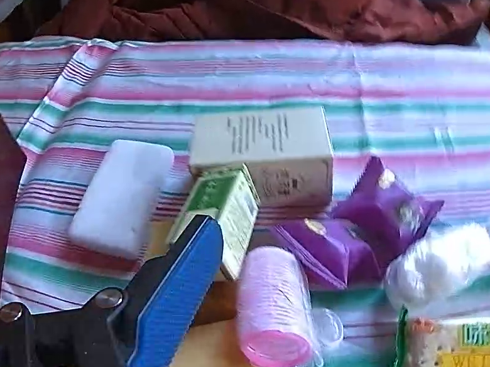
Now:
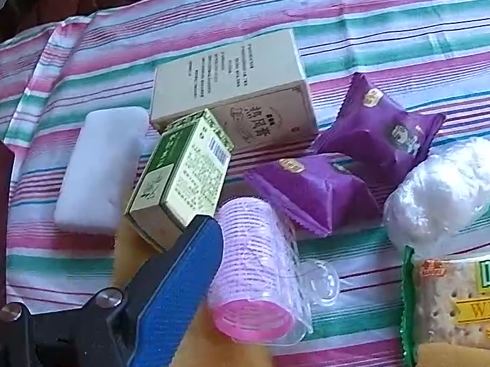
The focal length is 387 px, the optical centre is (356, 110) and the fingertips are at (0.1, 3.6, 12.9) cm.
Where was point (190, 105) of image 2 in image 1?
[229, 159]
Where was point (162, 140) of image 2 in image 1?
[200, 184]
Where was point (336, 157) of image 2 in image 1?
[348, 224]
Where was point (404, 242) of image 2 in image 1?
[400, 302]
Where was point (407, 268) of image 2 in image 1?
[401, 324]
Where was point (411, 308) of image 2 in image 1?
[401, 356]
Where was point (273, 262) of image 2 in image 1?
[299, 304]
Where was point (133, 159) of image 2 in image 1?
[155, 193]
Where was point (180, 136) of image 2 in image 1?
[221, 185]
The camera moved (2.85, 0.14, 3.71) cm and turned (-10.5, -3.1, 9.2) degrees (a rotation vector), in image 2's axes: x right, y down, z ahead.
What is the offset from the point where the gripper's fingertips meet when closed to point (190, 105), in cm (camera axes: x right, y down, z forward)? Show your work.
Same point in image 1: (229, 159)
Lens distortion: too large to triangulate
Estimated depth ~ 20.7 cm
Right of the camera ~ -9.5 cm
Down from the camera ~ -0.3 cm
Offset = (right, down, depth) - fingertips = (-9.5, -0.3, 20.7) - (0.1, 3.6, 12.9) = (-9.6, -3.9, 7.8) cm
Between the fingers? no
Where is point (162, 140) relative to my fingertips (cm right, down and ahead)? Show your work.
Same point in image 1: (200, 184)
Lens distortion: too large to triangulate
Estimated depth ~ 18.9 cm
Right of the camera ~ -10.4 cm
Down from the camera ~ 1.6 cm
Offset = (right, down, depth) - fingertips = (-10.4, 1.6, 18.9) - (0.1, 3.6, 12.9) = (-10.5, -2.0, 6.0) cm
Between the fingers? no
